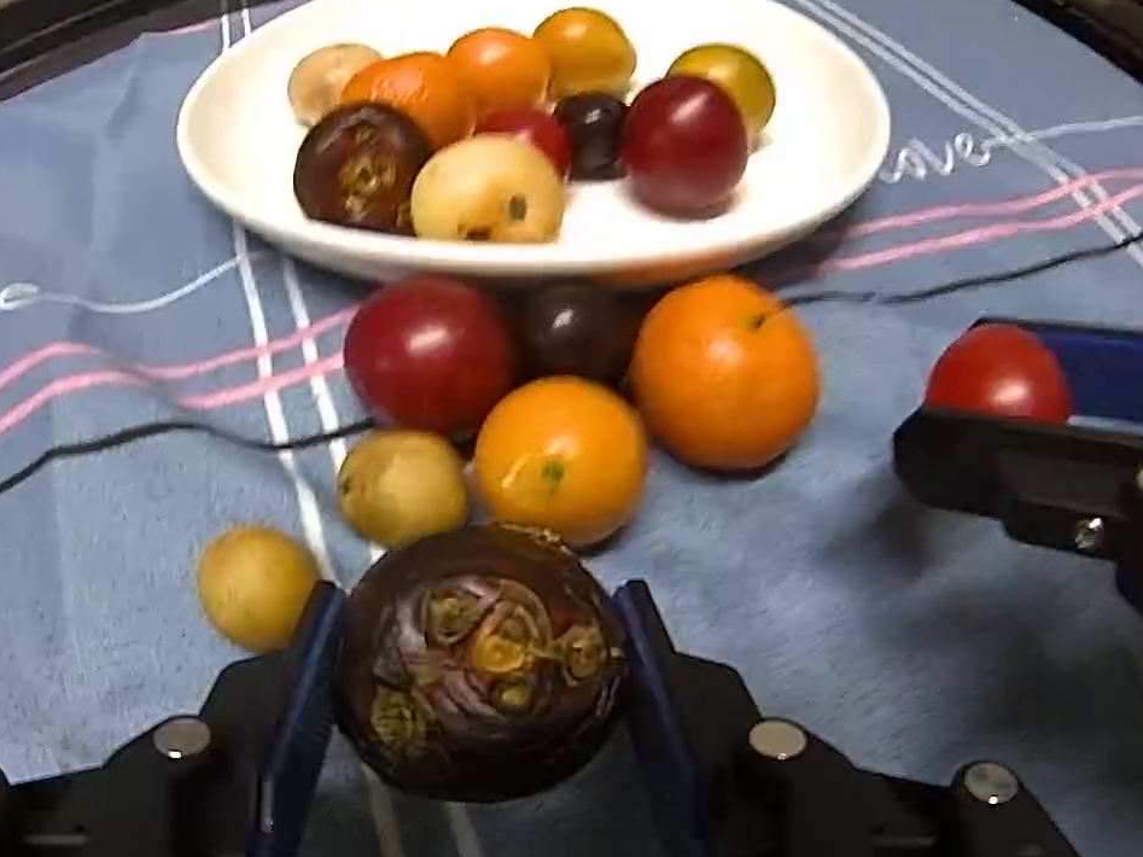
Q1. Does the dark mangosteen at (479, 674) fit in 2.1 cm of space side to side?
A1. no

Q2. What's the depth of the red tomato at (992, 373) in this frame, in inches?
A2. The estimated depth of the red tomato at (992, 373) from the camera is 4.0 in.

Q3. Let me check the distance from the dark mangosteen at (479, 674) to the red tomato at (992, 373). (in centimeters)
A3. As the crow flies, the dark mangosteen at (479, 674) to the red tomato at (992, 373) is 9.6 cm.

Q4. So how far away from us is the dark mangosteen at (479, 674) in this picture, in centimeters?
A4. In this image, the depth of the dark mangosteen at (479, 674) is roughly 9.6 cm.

